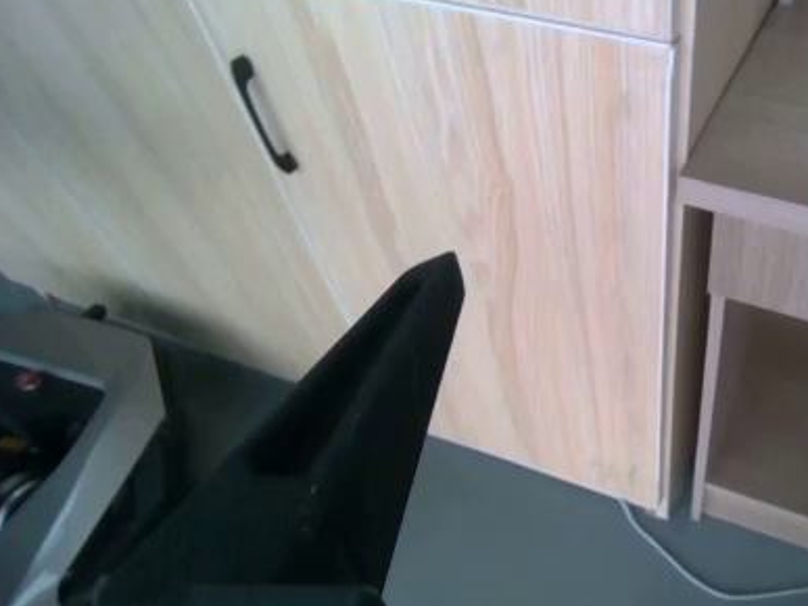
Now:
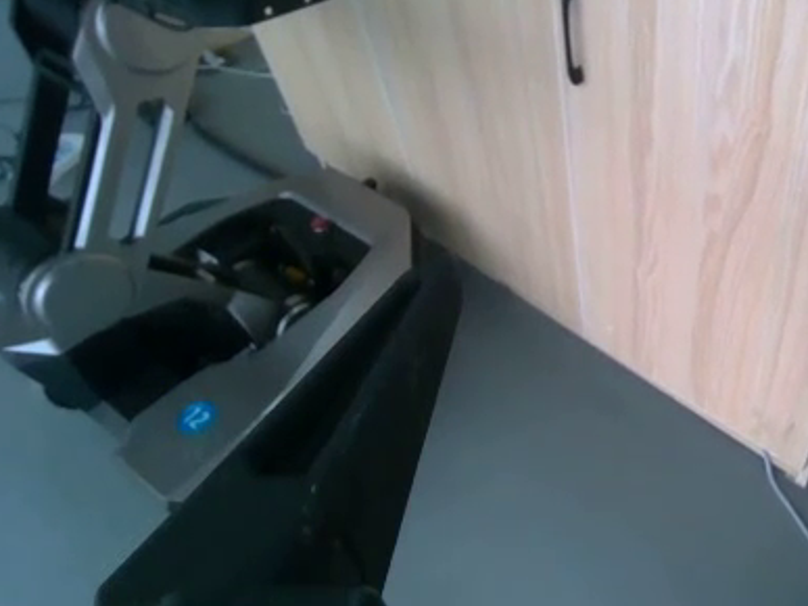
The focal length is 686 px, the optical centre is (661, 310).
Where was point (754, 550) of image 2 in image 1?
[628, 602]
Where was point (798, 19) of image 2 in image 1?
[502, 73]
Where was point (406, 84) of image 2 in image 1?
[98, 194]
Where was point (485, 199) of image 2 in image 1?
[239, 303]
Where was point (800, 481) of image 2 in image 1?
[661, 514]
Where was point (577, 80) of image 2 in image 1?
[288, 167]
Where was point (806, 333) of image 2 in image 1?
[617, 382]
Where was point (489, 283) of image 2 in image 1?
[282, 383]
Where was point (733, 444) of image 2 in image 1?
[585, 493]
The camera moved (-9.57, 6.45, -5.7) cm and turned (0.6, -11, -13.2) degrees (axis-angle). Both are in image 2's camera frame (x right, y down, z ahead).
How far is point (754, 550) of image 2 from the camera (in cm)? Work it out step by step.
In image 1: (628, 602)
Lens distortion: small
Without the rotation = (628, 602) rotated by (-0.6, 11, 13.2) degrees = (692, 610)
Parallax in x = 692 − 754 = -62 px
Pixels from centre = 692 − 661 = 31 px
Depth = (focal length × move right − pixels from centre × move ahead) / parallax = (686 × (-9.57) − 31 × (-5.7)) / (-62) = (-6565.02 − (-176.7)) / (-62) = -6388.32 / (-62) = 103.0 cm
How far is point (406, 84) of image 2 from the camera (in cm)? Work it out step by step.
In image 1: (98, 194)
Lens distortion: small
Without the rotation = (98, 194) rotated by (-0.6, 11, 13.2) degrees = (324, 118)
Parallax in x = 324 − 406 = -82 px
Pixels from centre = 324 − 661 = -337 px
Depth = (focal length × move right − pixels from centre × move ahead) / parallax = (686 × (-9.57) − (-337) × (-5.7)) / (-82) = (-6565.02 − 1920.9) / (-82) = -8485.92 / (-82) = 103.5 cm
